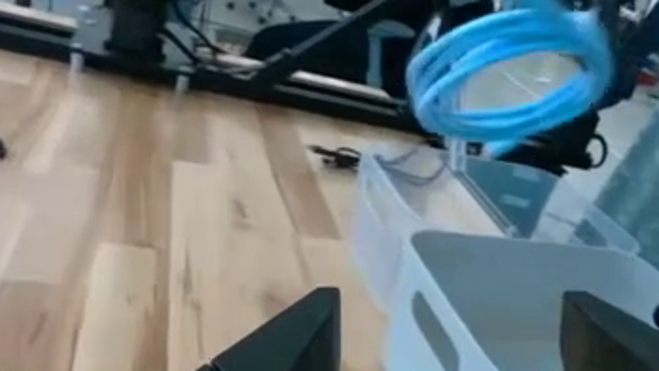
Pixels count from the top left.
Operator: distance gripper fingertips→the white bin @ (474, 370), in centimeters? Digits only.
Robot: 17.7
